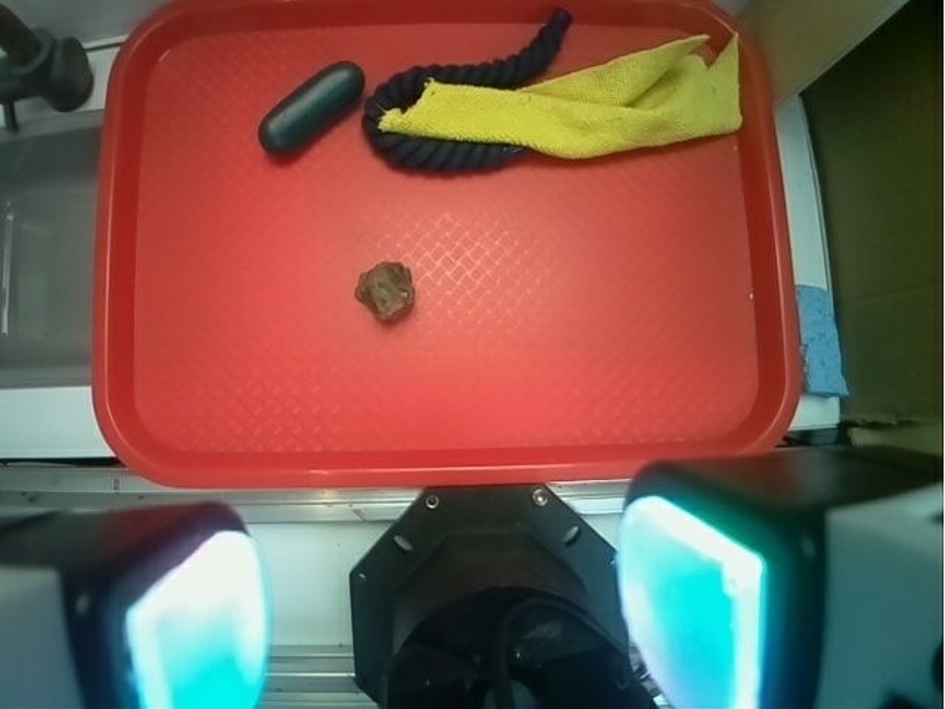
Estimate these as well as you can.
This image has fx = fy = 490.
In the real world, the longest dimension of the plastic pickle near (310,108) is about 0.074 m.
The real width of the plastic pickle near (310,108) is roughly 0.027 m.
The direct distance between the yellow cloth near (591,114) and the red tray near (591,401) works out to 0.167 m.
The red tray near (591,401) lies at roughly 0.287 m from the camera.
